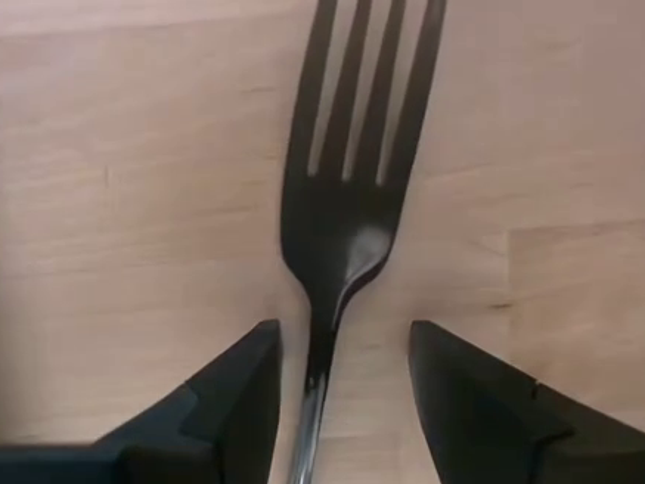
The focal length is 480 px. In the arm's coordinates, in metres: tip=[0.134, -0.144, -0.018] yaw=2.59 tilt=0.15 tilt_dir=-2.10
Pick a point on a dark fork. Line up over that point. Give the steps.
Dark fork: pixel (341, 213)
Where the gripper would land: (354, 345)
Offset right in the picture ≈ -0.004 m
Offset up in the picture ≈ 0.031 m
Picture right, in the arm's axes = (cos(yaw), sin(yaw)) = (cos(2.59), sin(2.59)) = (-0.852, 0.524)
Picture up, in the arm's axes = (-sin(yaw), cos(yaw)) = (-0.524, -0.852)
Move = offset right × picture right + offset up × picture up = -0.004 × (-0.852, 0.524) + 0.031 × (-0.524, -0.852) = (-0.013, -0.029) m
Target = tip + move = (0.134, -0.144) + (-0.013, -0.029) = (0.121, -0.173) m
Distance to move = √((-0.013)² + (-0.029)²) = 0.032 m
Already lined up (within 0.02 m)? 0.032 ≥ 0.02, so no
